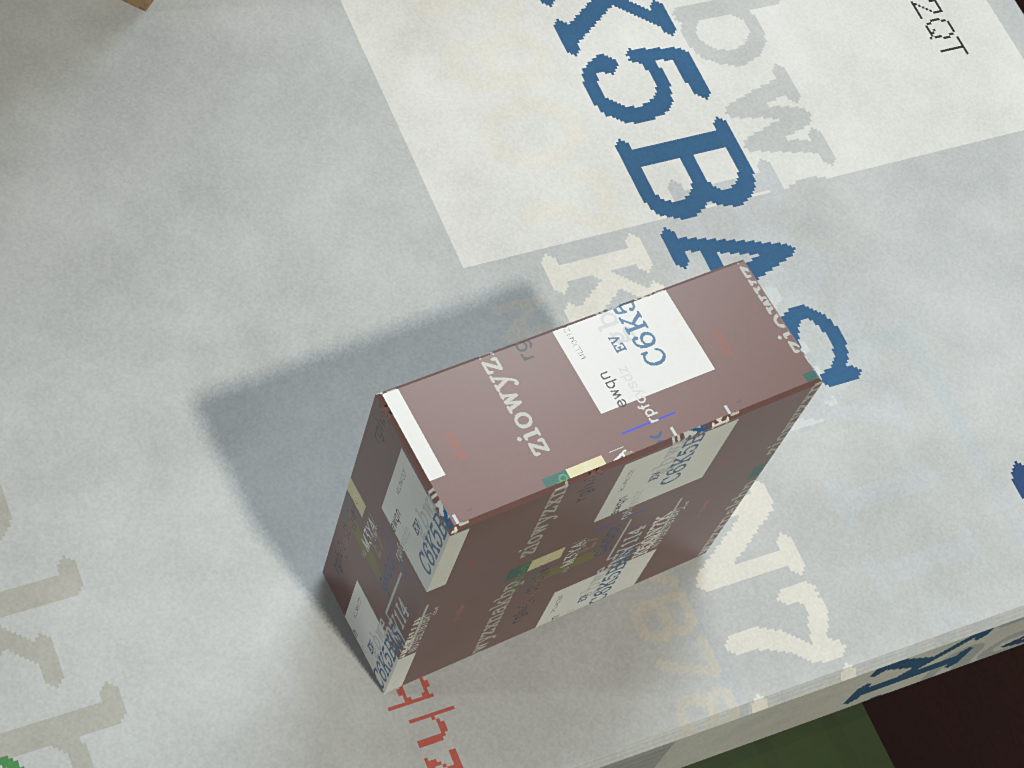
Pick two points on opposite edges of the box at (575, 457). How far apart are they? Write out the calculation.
True size ≈ 10.6 cm
Edge pixels: (324, 567), (806, 358)
Size in the image = √((806 − 324)² + (567 − 358)²) = 525 px
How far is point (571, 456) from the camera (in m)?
0.337
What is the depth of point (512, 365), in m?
0.343
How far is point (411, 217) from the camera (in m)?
0.447
